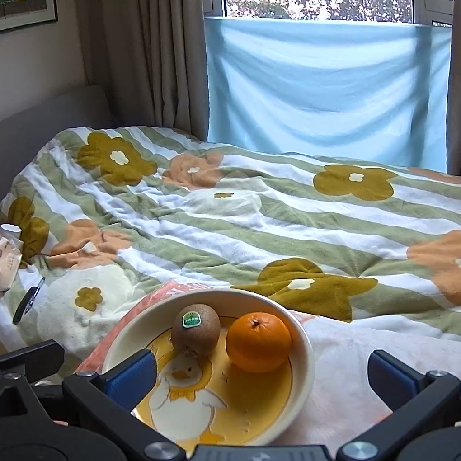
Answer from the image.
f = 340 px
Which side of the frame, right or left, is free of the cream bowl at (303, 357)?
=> Left
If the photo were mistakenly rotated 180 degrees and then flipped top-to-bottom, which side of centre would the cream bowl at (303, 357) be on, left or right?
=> Left
